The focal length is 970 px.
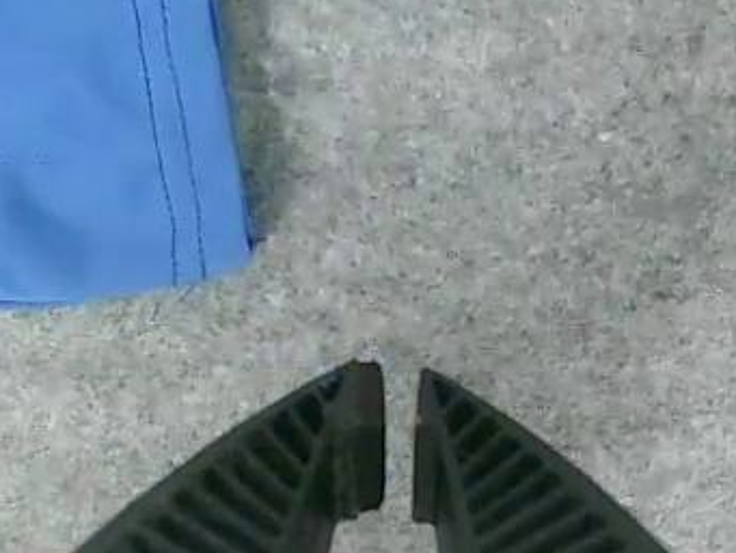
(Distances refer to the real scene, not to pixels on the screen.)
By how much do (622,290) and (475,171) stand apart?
0.049 metres

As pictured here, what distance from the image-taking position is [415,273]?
24.1 centimetres

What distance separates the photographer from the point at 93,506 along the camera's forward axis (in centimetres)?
26.1

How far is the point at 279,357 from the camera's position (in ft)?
0.814

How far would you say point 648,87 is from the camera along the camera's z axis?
0.742 feet

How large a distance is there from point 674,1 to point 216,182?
11.5 cm

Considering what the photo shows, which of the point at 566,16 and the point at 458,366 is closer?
the point at 566,16

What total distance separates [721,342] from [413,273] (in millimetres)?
82

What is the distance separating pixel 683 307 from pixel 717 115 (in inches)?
1.95

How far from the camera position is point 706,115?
8.98 inches

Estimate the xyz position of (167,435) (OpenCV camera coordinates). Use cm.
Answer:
(-5.1, 4.0, 25.5)

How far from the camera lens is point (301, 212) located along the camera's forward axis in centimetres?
23.7

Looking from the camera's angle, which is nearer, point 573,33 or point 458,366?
point 573,33

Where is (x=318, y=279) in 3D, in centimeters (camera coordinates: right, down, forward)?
(-1.2, 0.1, 24.2)

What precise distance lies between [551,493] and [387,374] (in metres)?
0.145

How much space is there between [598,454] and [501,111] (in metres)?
0.096

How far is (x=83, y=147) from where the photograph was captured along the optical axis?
0.760 ft

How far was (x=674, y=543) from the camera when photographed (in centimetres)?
26.5

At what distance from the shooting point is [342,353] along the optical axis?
24.8cm

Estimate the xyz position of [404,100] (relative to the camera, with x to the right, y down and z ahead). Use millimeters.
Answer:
(9, -42, 228)

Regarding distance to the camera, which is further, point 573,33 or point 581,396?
point 581,396
